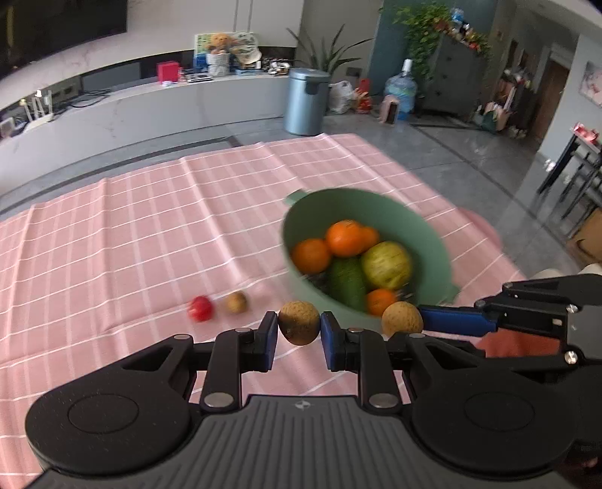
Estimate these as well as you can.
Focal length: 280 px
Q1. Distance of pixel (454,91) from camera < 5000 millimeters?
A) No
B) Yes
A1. B)

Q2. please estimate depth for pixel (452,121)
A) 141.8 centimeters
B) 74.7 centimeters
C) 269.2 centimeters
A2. C)

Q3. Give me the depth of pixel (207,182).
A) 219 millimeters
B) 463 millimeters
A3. B)

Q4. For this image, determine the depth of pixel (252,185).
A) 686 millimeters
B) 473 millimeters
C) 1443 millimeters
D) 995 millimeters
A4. B)

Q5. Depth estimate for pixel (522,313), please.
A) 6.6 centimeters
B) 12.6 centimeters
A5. B)

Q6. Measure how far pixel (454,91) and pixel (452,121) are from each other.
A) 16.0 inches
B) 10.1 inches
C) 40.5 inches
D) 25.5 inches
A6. A)

